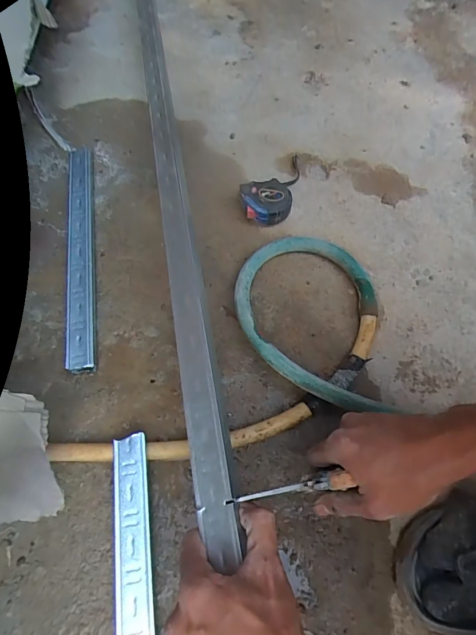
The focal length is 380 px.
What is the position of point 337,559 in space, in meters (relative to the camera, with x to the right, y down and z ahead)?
(0.103, 0.249, 0.390)

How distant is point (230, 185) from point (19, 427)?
47.1 cm

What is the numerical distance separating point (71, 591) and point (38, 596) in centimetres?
3.1

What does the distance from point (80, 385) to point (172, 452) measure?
0.149 m

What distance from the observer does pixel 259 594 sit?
25.3cm

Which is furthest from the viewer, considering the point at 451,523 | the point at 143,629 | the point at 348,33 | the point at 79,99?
the point at 348,33

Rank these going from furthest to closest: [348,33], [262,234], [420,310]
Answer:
[348,33] → [262,234] → [420,310]

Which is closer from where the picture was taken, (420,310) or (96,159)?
(420,310)

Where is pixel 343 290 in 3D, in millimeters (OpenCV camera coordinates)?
(148, -37, 532)

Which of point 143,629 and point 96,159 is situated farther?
point 96,159

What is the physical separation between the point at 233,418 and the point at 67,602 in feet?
0.793

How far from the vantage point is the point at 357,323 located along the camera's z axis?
50.8 centimetres

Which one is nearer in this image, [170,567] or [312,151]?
[170,567]

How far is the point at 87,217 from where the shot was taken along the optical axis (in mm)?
587

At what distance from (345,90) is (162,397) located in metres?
0.714

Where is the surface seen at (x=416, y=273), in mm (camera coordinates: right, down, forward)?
(260, -64, 550)

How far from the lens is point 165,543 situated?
39.8 cm

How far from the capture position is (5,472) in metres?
0.338

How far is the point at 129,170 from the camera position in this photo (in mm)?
659

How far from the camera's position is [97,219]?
605 millimetres

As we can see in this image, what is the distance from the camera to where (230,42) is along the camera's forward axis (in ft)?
2.868

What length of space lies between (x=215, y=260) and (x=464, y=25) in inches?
34.10

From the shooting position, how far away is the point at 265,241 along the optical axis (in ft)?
1.864
